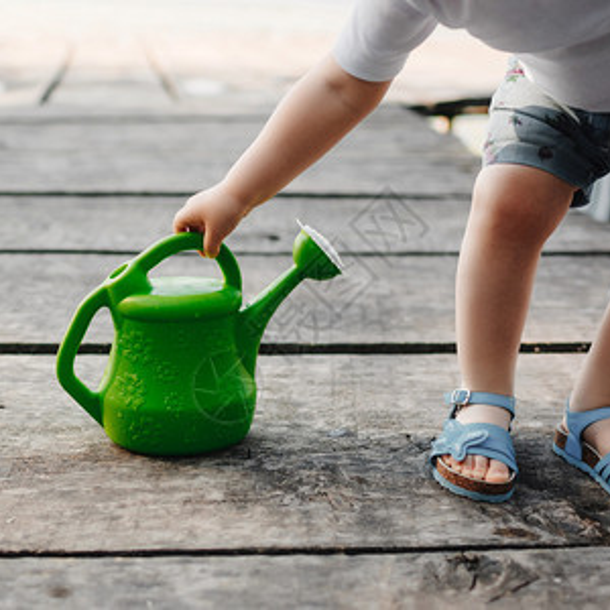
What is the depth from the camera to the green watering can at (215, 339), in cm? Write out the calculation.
Edge pixels: (59, 384), (340, 261)
Actual size across the line of sight ≈ 31.6 cm
Apparent size = √((340 - 59)² + (384 - 261)²) = 307 px
Focal length ≈ 1000 px
Distance = focal length × actual size / apparent size = 1000 × 31.6 / 307 = 102.9 cm
